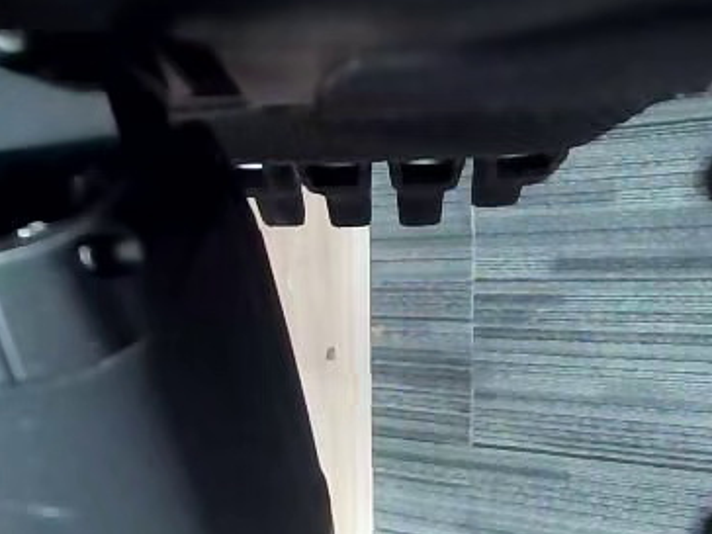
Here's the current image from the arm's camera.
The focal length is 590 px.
Estimate how far the spot at [441, 337] lies from the spot at [624, 370] in the physical scene. (in metres)
Answer:
0.183
Check the photo: how much farther is the spot at [407, 462] than the spot at [274, 196]? (in metres)
Answer:
0.549
Tell me the distance between the spot at [380, 396] and the spot at [460, 261]. (in metres)
Answer:
0.180
From where this photo was taken, how far away is the spot at [380, 396]? (in metres)
Answer:
0.669
Range to the spot at [624, 370]? (in metres)
Answer:
0.565
Compute the depth of the spot at [460, 261] in camera coordinates. (in metres)
Answer:
0.627
Estimate the distance between the camera and the spot at [441, 337]. (in metres)
Answer:
0.637
